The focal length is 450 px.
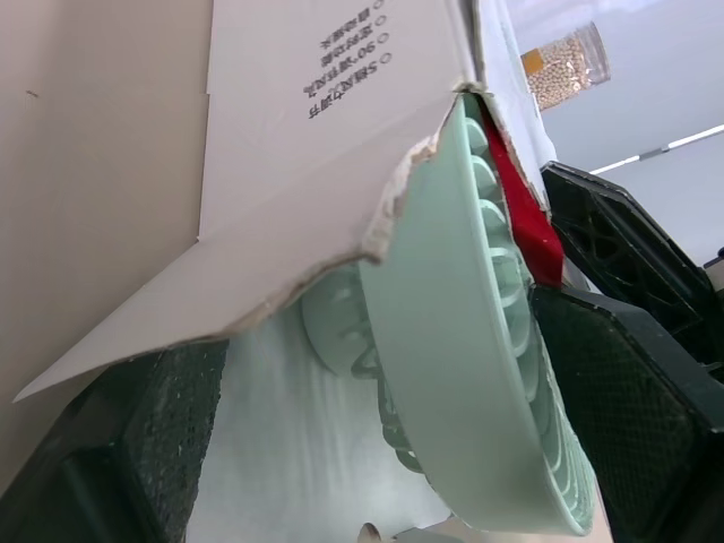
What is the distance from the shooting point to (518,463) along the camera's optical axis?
76 millimetres

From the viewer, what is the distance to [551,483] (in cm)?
7.7

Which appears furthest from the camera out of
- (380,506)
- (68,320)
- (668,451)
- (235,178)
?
(380,506)

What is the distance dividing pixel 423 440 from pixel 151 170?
90 mm

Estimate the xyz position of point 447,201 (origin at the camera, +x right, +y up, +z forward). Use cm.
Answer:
(1.3, 1.1, 7.0)

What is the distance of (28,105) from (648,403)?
127 millimetres

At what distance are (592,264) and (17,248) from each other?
0.572 feet

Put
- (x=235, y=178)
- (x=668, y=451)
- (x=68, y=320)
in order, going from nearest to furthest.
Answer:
(x=668, y=451) → (x=68, y=320) → (x=235, y=178)

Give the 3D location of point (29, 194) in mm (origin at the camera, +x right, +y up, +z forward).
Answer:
(-66, 16, 87)

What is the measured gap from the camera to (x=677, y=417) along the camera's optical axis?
58 mm

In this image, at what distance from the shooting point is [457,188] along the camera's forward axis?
69 millimetres

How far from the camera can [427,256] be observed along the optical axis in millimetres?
73

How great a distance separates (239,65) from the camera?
11.9cm

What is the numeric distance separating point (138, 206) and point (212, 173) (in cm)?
1.9

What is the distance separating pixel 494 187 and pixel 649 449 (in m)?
0.048

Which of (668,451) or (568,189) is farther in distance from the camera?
(568,189)

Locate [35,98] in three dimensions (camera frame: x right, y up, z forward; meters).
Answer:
(-0.070, 0.037, 0.095)

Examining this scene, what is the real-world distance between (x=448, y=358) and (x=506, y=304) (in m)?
0.014

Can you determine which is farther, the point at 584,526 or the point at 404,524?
the point at 404,524

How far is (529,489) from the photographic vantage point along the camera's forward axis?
0.079m

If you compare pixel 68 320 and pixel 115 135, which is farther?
pixel 115 135

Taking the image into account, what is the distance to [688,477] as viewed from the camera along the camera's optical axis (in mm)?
57

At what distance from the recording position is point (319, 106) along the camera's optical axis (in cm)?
9.2
